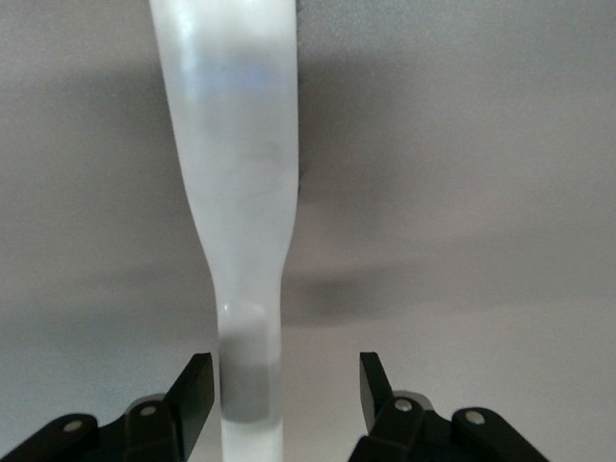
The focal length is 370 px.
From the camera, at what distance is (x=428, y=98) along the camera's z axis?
0.152m

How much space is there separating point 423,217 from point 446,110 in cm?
4.9

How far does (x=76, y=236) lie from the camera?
18.4cm

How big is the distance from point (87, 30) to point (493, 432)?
192 millimetres

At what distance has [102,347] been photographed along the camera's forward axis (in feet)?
0.717

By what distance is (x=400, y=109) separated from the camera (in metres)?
0.154

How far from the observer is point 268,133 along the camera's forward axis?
120 mm

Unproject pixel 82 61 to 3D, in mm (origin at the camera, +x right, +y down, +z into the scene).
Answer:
(-91, -68, 147)

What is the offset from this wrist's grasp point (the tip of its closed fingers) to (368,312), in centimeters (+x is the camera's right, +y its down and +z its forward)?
(4.2, -1.6, 4.0)

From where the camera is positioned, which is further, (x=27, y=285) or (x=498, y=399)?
(x=498, y=399)

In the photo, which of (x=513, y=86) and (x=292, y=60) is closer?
(x=292, y=60)

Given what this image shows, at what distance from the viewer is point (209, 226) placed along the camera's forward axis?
5.20 inches

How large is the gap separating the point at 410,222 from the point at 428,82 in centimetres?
6.3

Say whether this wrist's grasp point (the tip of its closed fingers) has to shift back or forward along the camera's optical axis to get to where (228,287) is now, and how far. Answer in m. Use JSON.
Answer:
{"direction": "back", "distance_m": 0.025}

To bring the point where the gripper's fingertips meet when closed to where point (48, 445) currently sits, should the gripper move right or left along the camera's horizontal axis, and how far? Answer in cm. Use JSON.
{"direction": "left", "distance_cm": 5.7}

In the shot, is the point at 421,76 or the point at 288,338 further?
the point at 288,338

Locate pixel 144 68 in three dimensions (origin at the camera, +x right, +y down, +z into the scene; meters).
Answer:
(-0.066, -0.066, 0.148)

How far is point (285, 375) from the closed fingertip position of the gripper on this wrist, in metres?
0.067

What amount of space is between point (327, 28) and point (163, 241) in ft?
0.400

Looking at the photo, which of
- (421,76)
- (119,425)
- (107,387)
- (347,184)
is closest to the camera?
(119,425)

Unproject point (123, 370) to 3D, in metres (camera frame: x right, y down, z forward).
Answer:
(-0.114, 0.084, 0.226)

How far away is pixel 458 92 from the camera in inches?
5.93

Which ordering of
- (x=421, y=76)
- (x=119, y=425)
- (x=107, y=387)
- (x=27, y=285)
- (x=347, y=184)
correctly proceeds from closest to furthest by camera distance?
1. (x=119, y=425)
2. (x=421, y=76)
3. (x=347, y=184)
4. (x=27, y=285)
5. (x=107, y=387)

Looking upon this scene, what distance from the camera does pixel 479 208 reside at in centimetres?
17.4

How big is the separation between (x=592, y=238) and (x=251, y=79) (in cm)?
17.6

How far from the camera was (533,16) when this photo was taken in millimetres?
137

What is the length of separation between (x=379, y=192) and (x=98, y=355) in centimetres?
19.0
